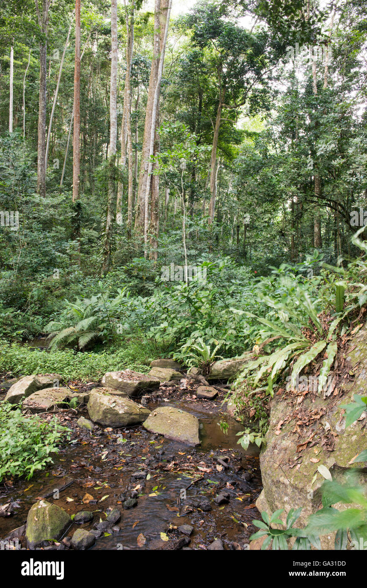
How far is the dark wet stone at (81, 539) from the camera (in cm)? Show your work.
Endpoints: (71, 539), (95, 539)
Real span ≈ 17.4 cm
Span in pixels = 95 - 71 = 24 px
Focal length ≈ 320 px
Distance = focal length × real span / span in pixels = 320 × 17.4 / 24 = 232.0 cm
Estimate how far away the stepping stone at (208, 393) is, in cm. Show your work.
Endpoints: (196, 391), (218, 394)
Real span ≈ 35.2 cm
Span in pixels = √((218 - 196)² + (394 - 391)²) = 22 px
Distance = focal length × real span / span in pixels = 320 × 35.2 / 22 = 512.0 cm
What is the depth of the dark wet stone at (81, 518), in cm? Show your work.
Endpoints: (72, 517), (93, 517)
Real span ≈ 16.5 cm
Span in pixels = 93 - 72 = 21 px
Distance = focal length × real span / span in pixels = 320 × 16.5 / 21 = 251.4 cm
